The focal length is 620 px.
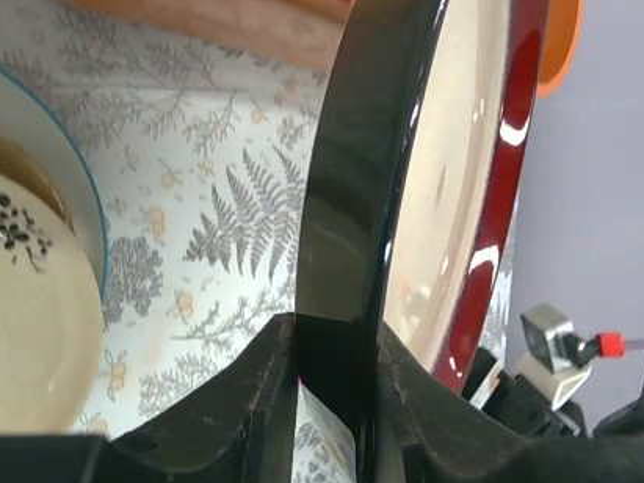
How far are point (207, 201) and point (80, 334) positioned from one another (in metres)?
0.136

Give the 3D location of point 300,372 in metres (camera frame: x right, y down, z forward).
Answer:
(-0.005, 0.028, 0.131)

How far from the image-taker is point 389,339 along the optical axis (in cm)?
12.2

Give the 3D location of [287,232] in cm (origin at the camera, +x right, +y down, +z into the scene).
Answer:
(-2.6, -0.6, 47.3)

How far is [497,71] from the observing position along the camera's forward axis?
0.794 ft

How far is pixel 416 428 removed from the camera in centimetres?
7.9

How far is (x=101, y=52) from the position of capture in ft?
1.141

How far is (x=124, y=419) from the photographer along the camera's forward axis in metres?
0.378

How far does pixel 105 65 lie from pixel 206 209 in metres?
0.109

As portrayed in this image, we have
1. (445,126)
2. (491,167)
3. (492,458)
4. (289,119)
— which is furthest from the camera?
(289,119)

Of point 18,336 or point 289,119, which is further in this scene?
point 289,119

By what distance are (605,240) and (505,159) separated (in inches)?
22.38

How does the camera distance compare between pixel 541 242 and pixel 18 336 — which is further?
pixel 541 242

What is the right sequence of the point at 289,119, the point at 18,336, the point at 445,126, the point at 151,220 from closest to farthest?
the point at 445,126, the point at 18,336, the point at 151,220, the point at 289,119

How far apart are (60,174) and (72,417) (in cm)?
12.0

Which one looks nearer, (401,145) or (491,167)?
(401,145)

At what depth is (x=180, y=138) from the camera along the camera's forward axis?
0.392 m

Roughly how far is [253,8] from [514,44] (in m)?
0.109

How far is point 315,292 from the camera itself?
0.123 m

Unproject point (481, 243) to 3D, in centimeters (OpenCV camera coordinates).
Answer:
(7.0, 0.1, 26.7)

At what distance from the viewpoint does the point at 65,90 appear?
33.4cm

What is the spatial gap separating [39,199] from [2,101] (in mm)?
51

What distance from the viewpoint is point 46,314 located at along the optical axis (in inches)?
11.80
